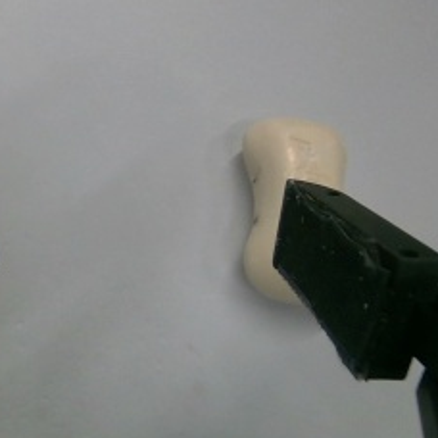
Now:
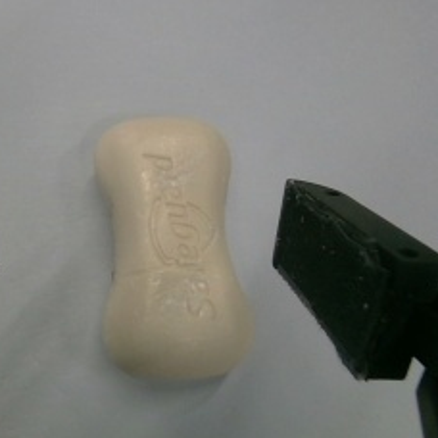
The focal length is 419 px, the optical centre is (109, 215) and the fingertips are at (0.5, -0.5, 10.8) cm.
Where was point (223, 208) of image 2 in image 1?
[342, 184]
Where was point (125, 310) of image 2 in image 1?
[269, 241]
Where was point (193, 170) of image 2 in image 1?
[325, 153]
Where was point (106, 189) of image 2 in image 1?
[255, 159]
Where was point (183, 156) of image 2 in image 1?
[318, 142]
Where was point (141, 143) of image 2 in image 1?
[288, 128]
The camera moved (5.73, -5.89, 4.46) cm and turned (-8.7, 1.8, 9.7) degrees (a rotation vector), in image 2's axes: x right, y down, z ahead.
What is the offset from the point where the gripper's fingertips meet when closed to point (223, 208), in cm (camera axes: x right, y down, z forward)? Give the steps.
Same point in image 1: (342, 184)
Lens distortion: small
Without the rotation = (342, 184) rotated by (8.7, -1.8, -9.7) degrees = (318, 81)
Disparity in y = 81 − 208 = -127 px
Pixels from centre = 81 − 215 = -134 px
Depth = (focal length × move down − pixels from centre × move ahead) ÷ disparity = (419 × (-5.89) − (-134) × 4.46) ÷ (-127) = (-2467.91 − (-597.64)) ÷ (-127) = -1870.27 ÷ (-127) = 14.7 cm
Right of the camera = (x − centre x) × depth ÷ focal length = (223 − 109) × 14.7 ÷ 419 = 4.0 cm
Down from the camera = (y − centre y) × depth ÷ focal length = (208 − 215) × 14.7 ÷ 419 = -0.2 cm
From the fingertips = (right, down, depth) − fingertips = (4.0, -0.2, 14.7) − (0.5, -0.5, 10.8) = (3.5, 0.3, 3.9) cm
Between the fingers? no
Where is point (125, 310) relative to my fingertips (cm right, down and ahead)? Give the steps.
Same point in image 1: (269, 241)
Lens distortion: small
Without the rotation = (269, 241) rotated by (8.7, -1.8, -9.7) degrees = (252, 151)
Disparity in y = 151 − 310 = -159 px
Pixels from centre = 151 − 215 = -64 px
Depth = (focal length × move down − pixels from centre × move ahead) ÷ disparity = (419 × (-5.89) − (-64) × 4.46) ÷ (-159) = (-2467.91 − (-285.44)) ÷ (-159) = -2182.47 ÷ (-159) = 13.7 cm
Right of the camera = (x − centre x) × depth ÷ focal length = (125 − 109) × 13.7 ÷ 419 = 0.5 cm
Down from the camera = (y − centre y) × depth ÷ focal length = (310 − 215) × 13.7 ÷ 419 = 3.1 cm
From the fingertips = (right, down, depth) − fingertips = (0.5, 3.1, 13.7) − (0.5, -0.5, 10.8) = (0.0, 3.6, 2.9) cm
Between the fingers? no
